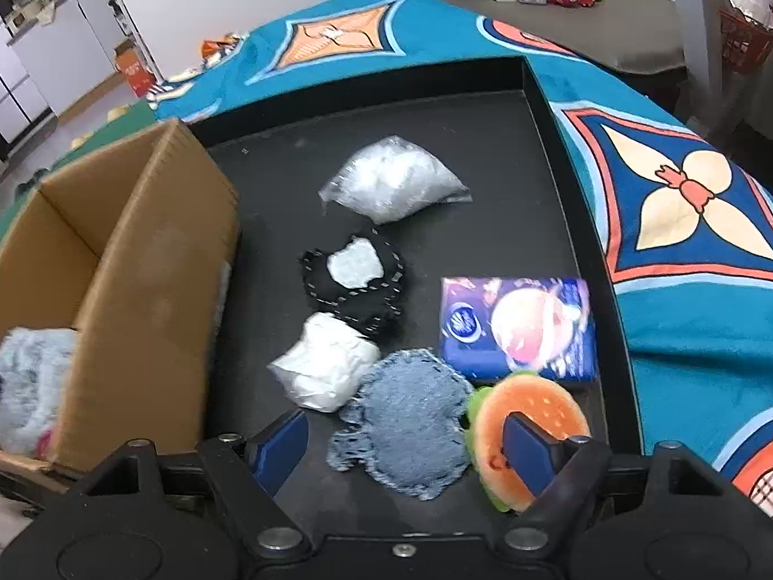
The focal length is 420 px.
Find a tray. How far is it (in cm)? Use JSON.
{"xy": [481, 116], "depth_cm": 28.9}
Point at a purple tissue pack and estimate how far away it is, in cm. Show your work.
Location: (500, 327)
Opposite edges: (440, 329), (594, 329)
Size in the image = 594 - 440 = 154 px
Real size: about 7.1 cm
Depth = focal length * real size / size in the image = 420 * 7.1 / 154 = 19.4 cm
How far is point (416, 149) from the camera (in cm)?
23.1
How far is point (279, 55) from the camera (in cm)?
43.9
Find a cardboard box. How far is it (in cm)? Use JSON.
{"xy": [118, 251], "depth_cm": 15.0}
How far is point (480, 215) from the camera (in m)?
0.24
